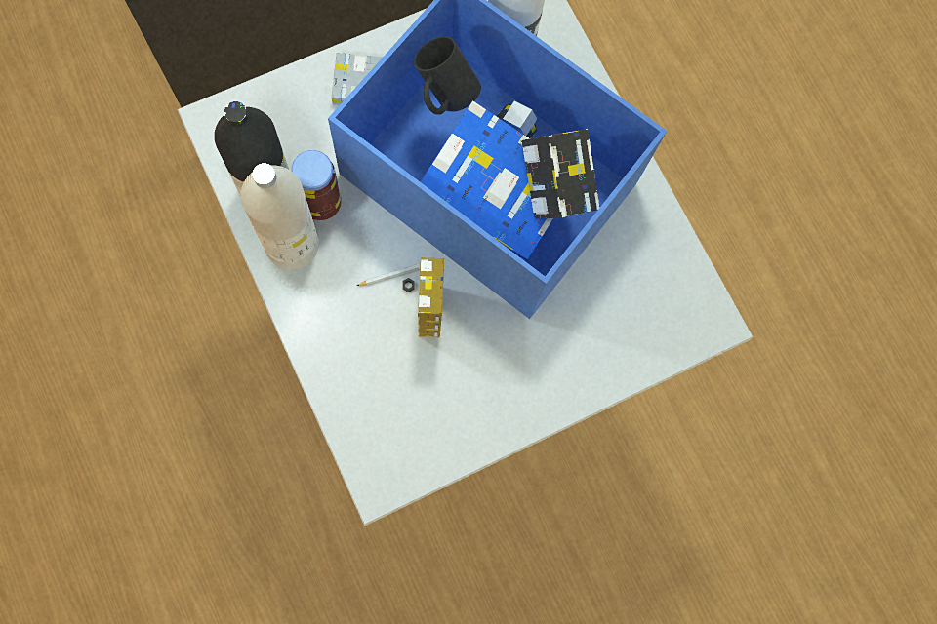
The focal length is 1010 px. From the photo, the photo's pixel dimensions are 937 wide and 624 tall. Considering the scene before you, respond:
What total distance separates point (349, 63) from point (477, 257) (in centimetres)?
42.7

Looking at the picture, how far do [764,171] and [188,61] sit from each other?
1507mm

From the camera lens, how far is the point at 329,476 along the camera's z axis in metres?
2.48

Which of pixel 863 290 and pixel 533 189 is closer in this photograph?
pixel 533 189

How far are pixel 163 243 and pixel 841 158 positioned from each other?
181.4 cm

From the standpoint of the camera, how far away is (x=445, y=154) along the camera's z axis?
152.4 cm

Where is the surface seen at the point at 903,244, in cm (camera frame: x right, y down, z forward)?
(115.6, -18.0, 269.1)

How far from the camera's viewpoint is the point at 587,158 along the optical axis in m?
1.48

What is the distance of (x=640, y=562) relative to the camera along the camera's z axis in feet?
8.08

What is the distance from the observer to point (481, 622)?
7.910 feet

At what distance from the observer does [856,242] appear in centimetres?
268.6

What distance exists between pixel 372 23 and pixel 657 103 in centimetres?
82.9

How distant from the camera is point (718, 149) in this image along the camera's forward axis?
273.1 cm

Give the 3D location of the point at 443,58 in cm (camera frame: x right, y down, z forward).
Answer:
(-3.8, -39.1, 155.9)

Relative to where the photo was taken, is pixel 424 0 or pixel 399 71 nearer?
pixel 399 71

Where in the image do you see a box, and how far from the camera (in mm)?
(560, 175), 1461 mm

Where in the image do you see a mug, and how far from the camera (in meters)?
[447,76], 1.504 meters

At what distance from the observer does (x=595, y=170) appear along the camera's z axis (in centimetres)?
171.1

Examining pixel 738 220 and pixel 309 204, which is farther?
pixel 738 220
